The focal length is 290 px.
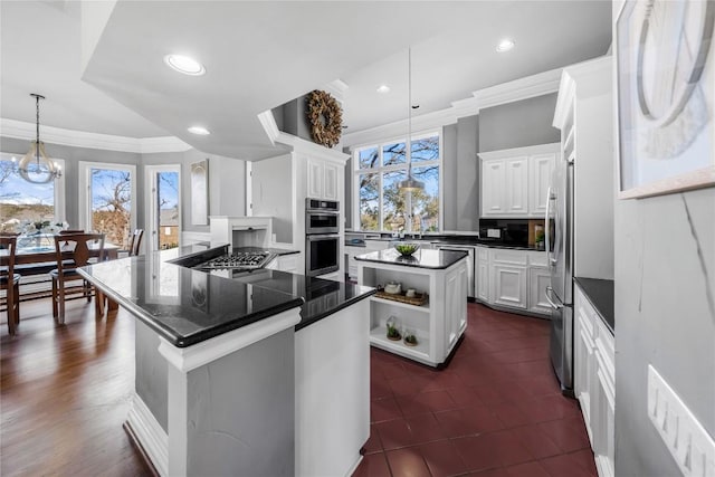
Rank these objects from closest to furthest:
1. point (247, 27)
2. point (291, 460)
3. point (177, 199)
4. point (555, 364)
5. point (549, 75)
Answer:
point (291, 460) < point (247, 27) < point (555, 364) < point (549, 75) < point (177, 199)

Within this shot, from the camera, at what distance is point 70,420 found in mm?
1778

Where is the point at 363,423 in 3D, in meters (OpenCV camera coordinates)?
(0.03, 0.98, 1.53)

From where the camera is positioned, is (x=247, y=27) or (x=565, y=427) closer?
(x=247, y=27)

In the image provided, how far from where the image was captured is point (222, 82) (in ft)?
5.85

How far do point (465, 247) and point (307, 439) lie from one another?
3.81m

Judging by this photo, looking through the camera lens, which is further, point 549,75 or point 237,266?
point 549,75

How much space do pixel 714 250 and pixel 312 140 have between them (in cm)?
382

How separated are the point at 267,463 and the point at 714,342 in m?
1.02

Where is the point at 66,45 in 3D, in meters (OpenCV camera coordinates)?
(-2.88, -1.91, 2.86)

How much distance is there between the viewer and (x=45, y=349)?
9.00 ft

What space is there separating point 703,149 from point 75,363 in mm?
3767

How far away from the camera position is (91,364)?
2.46 meters

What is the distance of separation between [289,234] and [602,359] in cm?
312

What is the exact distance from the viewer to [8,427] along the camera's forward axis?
1.72m

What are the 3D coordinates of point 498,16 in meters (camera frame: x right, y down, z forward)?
(1.32, -2.08, 2.71)

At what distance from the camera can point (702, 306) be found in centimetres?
44

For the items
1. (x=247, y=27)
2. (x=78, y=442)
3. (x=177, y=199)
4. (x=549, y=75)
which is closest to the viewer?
(x=247, y=27)

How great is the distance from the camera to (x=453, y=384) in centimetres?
222

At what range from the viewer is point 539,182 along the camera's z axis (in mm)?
3865

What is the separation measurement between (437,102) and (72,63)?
472cm

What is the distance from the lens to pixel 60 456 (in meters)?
1.50
